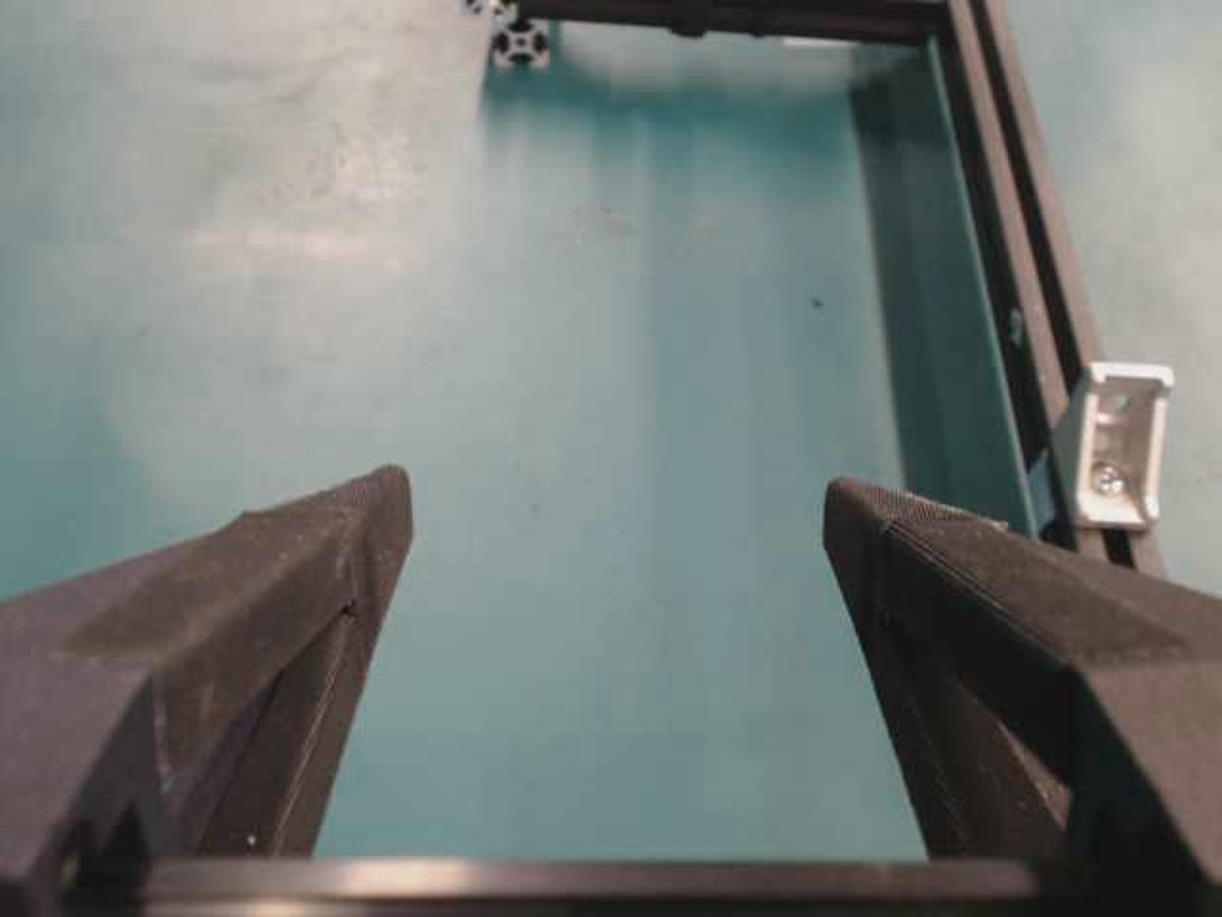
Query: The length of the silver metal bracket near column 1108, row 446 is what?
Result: 3.8 cm
